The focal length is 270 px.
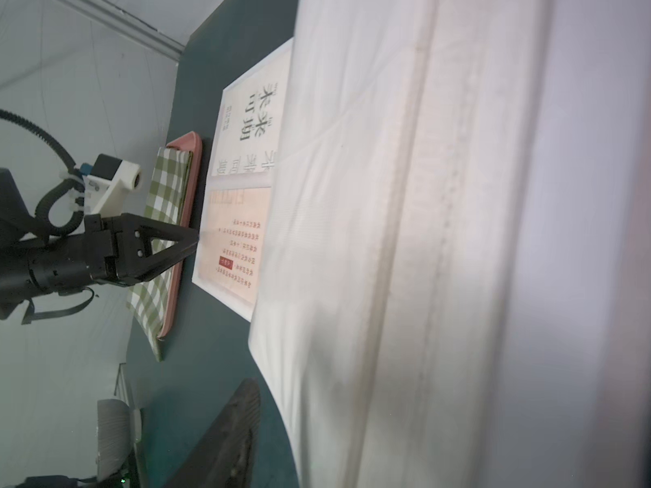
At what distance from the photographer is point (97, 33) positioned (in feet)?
1.765

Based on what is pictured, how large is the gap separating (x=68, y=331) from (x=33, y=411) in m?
0.177

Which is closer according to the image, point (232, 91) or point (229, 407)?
point (229, 407)

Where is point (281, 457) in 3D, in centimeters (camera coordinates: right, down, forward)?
(-3.2, 14.3, 19.7)

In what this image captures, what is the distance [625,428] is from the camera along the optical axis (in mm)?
86

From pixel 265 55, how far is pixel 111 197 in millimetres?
230

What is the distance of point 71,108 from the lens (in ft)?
1.747

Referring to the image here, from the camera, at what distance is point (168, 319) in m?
0.401

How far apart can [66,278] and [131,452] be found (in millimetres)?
355

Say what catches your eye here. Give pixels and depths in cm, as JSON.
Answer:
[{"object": "pink tray", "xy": [193, 169], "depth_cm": 39.1}]

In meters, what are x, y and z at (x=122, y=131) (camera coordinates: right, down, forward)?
(-0.458, -0.236, 0.591)

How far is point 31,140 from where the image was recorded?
505 mm

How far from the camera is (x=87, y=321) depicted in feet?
2.027

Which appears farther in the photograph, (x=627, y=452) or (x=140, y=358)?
(x=140, y=358)

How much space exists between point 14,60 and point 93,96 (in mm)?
115

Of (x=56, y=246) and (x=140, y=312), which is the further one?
(x=140, y=312)

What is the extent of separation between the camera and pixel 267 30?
0.290 meters

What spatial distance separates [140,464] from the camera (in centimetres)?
43.7
